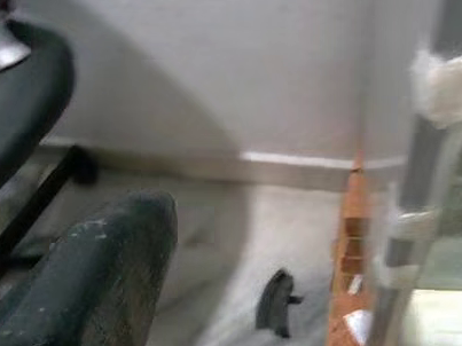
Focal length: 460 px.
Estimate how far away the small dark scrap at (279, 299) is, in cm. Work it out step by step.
True size ≈ 11.4 cm
Opposite edges: (270, 330), (289, 272)
Size in the image = √((289 − 270)² + (330 − 272)²) = 61 px
Distance from the camera = focal length × true size ÷ size in the image = 460 × 11.4 ÷ 61 = 86.0 cm
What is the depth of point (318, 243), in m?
0.939
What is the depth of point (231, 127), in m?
0.924
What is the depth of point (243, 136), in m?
0.939
